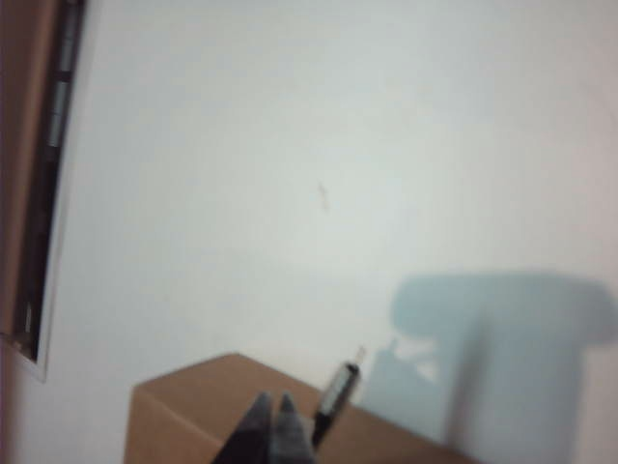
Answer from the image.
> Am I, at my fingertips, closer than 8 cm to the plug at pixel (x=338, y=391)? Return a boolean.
true
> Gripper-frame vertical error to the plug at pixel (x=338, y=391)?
3.7 cm down
